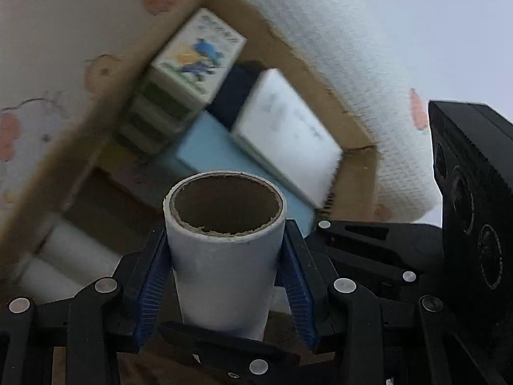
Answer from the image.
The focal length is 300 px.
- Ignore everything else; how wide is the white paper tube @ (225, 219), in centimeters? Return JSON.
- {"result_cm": 4}
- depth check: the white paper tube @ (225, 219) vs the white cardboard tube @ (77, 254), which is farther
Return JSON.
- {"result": "white cardboard tube"}
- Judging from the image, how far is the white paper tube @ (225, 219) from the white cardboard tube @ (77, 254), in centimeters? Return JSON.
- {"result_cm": 19}
